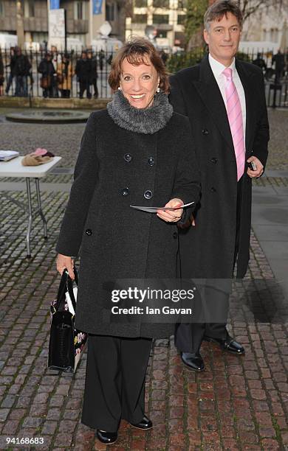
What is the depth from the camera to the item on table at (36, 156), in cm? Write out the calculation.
Opposite edges: (22, 164), (53, 154)
Actual span across the line of sight ≈ 32.3 cm
Apparent span = √((53 − 22)² + (164 − 154)²) = 33 px
Focal length ≈ 560 px
Distance from the camera = focal length × actual span ÷ apparent span = 560 × 32.3 ÷ 33 = 548.1 cm
